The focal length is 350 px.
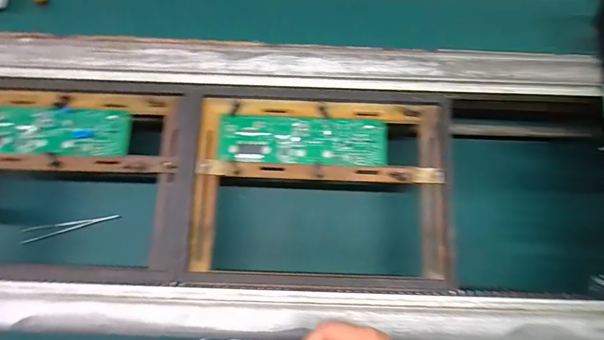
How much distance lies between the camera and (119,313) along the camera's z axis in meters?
0.358

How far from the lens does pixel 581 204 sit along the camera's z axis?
0.493 meters

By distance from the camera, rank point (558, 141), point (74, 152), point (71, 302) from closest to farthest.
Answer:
point (71, 302), point (74, 152), point (558, 141)

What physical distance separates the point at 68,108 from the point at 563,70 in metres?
0.589

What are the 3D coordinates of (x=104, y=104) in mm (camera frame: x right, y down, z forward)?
(-238, -79, 422)

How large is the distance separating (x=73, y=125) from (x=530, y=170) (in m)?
0.631

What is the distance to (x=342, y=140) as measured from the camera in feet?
1.351

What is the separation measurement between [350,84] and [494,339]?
0.316 metres

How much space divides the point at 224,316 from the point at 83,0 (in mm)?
514

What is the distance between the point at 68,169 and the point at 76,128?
0.050 m

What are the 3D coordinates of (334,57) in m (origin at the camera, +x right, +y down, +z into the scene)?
(0.039, -0.134, 0.419)

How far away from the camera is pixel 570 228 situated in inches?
19.77

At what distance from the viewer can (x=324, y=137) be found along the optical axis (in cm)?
41.1

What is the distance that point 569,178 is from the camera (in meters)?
0.501

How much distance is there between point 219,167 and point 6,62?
0.289 meters

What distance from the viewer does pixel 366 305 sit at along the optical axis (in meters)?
0.372

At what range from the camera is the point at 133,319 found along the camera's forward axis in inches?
13.97

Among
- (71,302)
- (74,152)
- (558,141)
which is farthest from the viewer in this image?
(558,141)

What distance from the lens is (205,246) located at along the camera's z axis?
0.388 m

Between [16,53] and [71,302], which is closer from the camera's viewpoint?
[71,302]

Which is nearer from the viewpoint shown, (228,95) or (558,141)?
(228,95)

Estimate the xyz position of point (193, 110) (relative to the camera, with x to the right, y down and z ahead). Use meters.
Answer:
(-0.129, -0.070, 0.415)

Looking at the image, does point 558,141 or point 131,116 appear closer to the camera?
point 131,116
